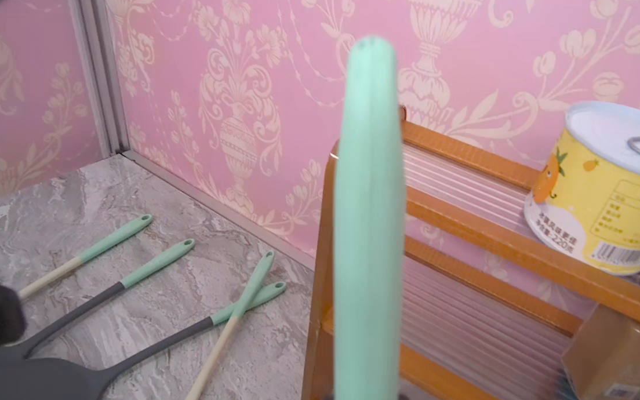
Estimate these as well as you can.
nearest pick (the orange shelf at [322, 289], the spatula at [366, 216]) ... the spatula
